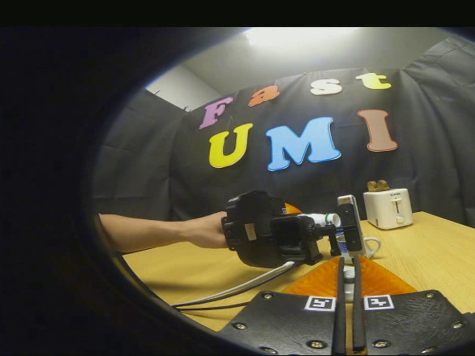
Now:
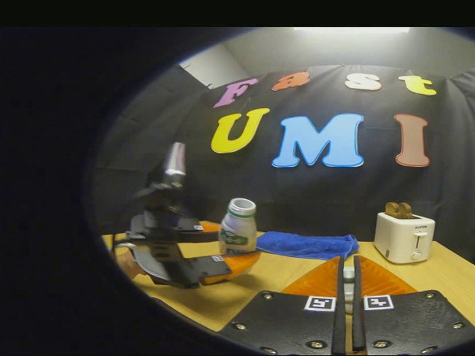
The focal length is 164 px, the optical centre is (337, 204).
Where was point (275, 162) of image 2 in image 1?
[270, 167]
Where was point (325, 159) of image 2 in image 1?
[309, 157]
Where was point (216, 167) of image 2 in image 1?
[219, 180]
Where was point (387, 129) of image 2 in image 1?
[354, 124]
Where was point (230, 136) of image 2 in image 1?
[225, 152]
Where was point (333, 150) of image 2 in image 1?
[314, 149]
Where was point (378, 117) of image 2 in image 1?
[345, 116]
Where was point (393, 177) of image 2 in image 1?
[369, 162]
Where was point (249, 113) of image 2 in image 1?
[235, 130]
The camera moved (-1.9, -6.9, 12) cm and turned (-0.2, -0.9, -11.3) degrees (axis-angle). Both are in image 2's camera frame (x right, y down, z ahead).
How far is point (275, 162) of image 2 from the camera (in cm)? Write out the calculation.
Match in image 1: (270, 167)
Lens distortion: too large to triangulate
Depth by eye ≈ 59.6 cm
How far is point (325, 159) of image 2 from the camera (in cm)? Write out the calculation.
Match in image 1: (309, 157)
Lens distortion: too large to triangulate
Depth by eye ≈ 58.0 cm
